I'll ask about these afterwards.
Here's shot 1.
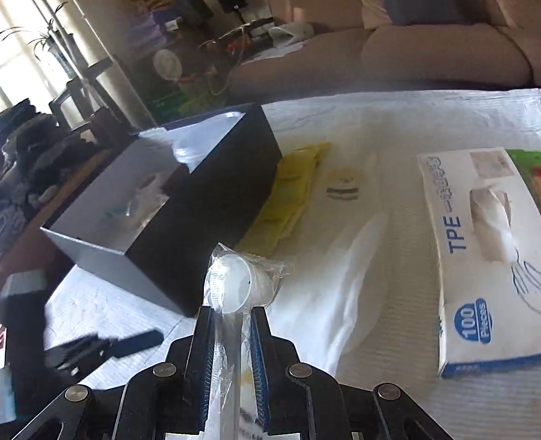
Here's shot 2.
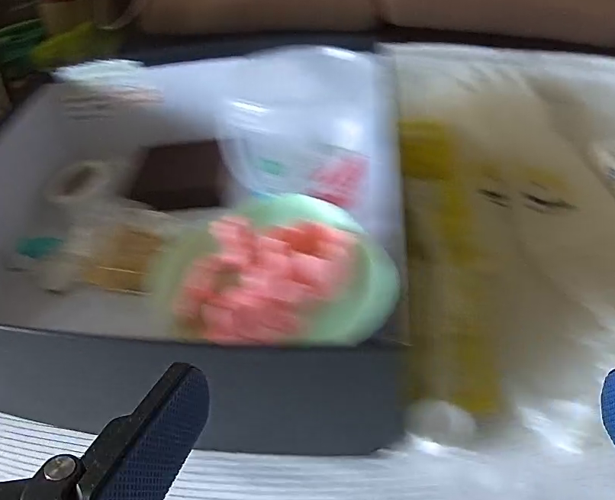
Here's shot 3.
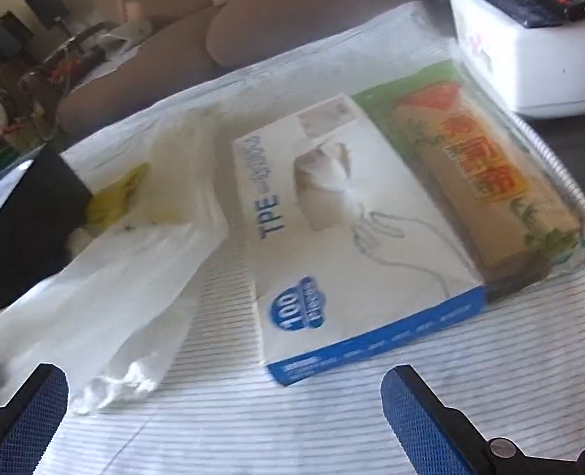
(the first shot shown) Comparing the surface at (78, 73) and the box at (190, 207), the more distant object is the surface at (78, 73).
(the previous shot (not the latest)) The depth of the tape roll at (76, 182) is 39.3 cm.
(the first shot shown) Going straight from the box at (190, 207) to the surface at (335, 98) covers 40.1 cm.
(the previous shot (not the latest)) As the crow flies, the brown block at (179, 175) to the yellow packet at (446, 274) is 23.5 cm.
